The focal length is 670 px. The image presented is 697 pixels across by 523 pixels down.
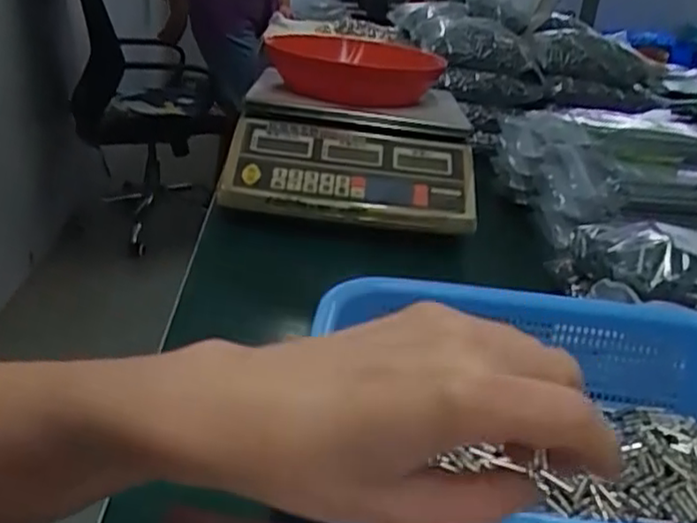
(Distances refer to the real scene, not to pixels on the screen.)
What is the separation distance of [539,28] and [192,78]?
1.25 m

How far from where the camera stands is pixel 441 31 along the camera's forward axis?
3.071 feet

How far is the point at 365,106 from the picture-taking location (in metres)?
0.74

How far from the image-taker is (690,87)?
68.65 inches

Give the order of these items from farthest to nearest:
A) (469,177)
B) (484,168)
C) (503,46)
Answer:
(484,168) → (503,46) → (469,177)

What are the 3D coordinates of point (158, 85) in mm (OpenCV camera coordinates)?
(-607, -563, 2155)

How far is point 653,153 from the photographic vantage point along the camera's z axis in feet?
2.29

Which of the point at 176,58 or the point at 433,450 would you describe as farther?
the point at 176,58

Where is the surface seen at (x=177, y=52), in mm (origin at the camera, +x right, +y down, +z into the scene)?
(-524, -639, 2063)

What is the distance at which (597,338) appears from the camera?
1.476ft

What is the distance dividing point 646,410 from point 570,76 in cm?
63.6

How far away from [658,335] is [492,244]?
0.37 m

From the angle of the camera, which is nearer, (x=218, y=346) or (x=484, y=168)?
(x=218, y=346)

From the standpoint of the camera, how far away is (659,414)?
453mm

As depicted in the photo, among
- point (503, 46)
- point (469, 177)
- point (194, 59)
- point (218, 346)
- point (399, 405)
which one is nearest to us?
point (399, 405)

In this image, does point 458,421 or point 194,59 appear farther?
point 194,59

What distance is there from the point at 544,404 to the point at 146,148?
81.06 inches

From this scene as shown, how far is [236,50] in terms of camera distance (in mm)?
1966

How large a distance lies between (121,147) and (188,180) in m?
0.42

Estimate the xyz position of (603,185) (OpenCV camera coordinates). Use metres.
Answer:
(0.237, -0.070, 0.627)

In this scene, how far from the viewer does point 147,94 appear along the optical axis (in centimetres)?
219.3

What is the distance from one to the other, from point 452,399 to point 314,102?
23.53 inches

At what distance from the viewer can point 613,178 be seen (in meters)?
0.63
